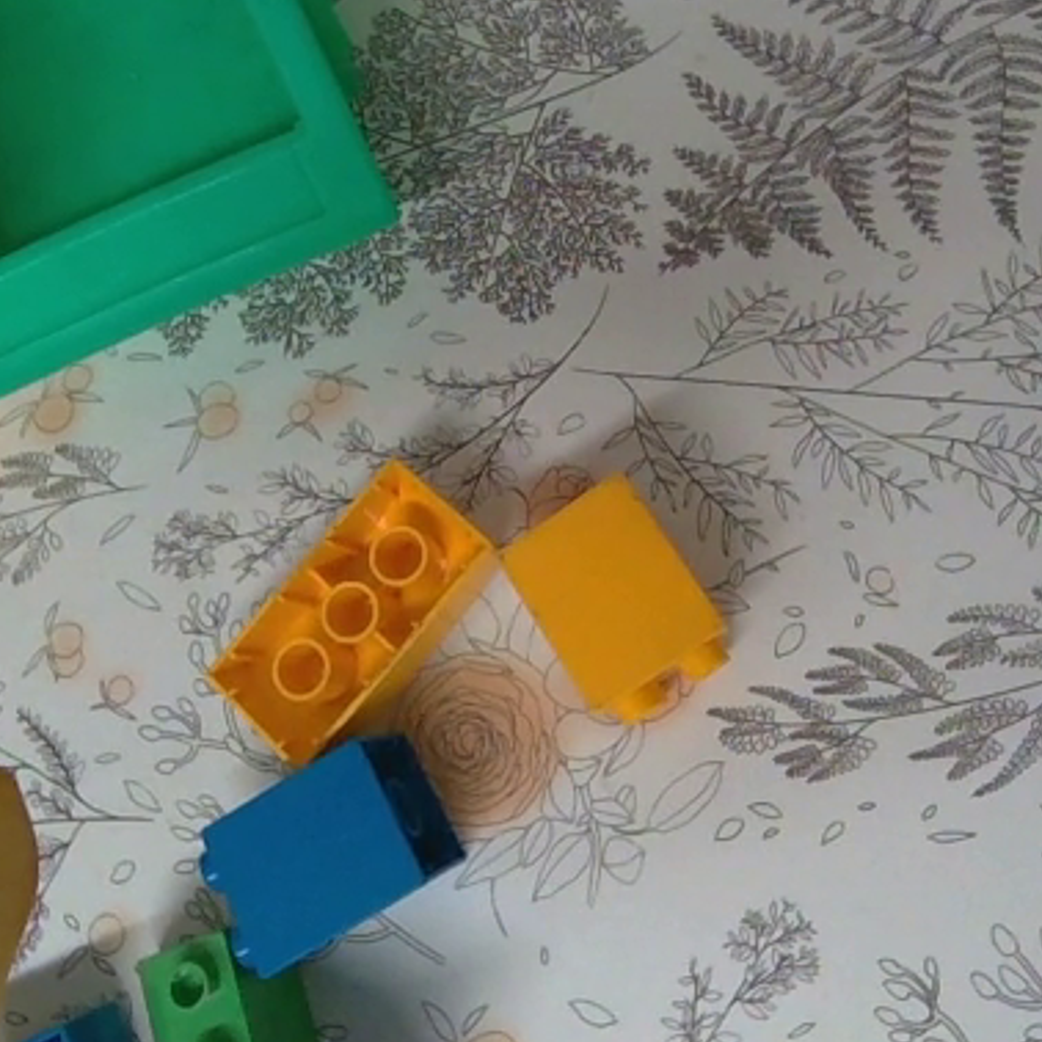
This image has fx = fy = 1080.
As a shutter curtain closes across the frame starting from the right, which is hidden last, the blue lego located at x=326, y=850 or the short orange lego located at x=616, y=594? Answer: the blue lego
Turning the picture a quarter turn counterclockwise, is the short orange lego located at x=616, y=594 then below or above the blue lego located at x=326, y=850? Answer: above
